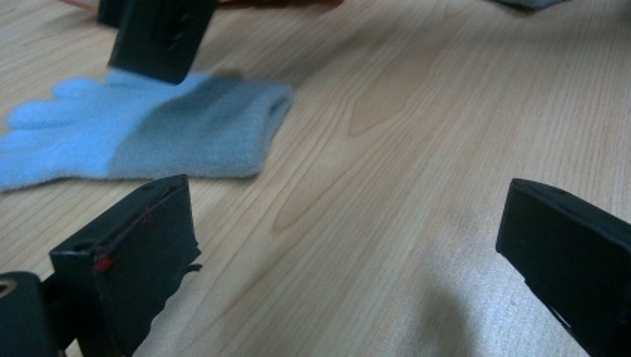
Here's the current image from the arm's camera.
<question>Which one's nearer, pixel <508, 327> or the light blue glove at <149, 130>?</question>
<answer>Pixel <508, 327>.</answer>
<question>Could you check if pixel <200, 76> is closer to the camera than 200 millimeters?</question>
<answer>Yes.</answer>
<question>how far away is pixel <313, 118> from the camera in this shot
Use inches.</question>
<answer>Around 6.4 inches.</answer>
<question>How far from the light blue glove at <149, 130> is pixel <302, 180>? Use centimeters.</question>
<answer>Around 7.4 centimeters.</answer>
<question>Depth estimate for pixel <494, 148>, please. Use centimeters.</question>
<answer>Around 14.7 centimeters.</answer>
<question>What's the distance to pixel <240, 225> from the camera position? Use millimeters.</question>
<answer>Around 127 millimeters.</answer>
